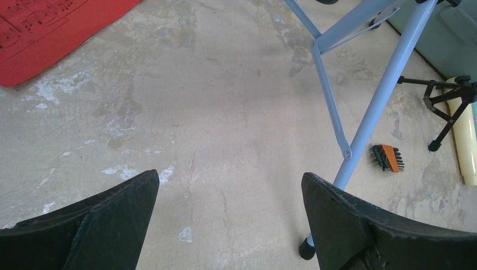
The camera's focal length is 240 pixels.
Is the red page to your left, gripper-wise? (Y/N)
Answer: Y.
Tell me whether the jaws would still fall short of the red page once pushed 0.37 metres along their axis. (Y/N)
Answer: N.
